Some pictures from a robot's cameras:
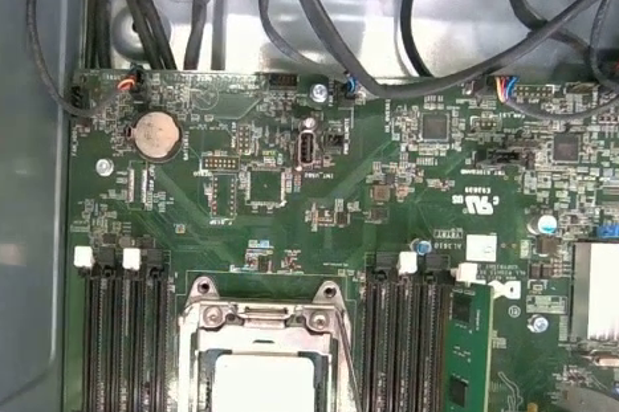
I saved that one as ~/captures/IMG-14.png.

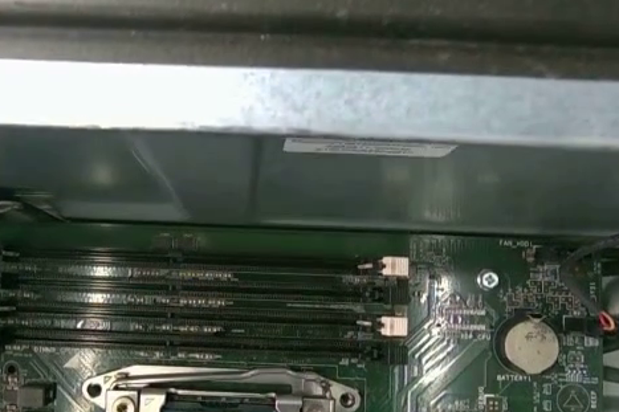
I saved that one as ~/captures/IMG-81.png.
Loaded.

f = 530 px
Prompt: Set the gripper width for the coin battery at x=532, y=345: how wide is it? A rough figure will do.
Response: Somewhere near 2 cm.

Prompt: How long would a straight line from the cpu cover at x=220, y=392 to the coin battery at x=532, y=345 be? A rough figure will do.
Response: ~11 cm

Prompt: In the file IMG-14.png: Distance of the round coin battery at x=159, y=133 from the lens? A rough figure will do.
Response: About 23 cm.

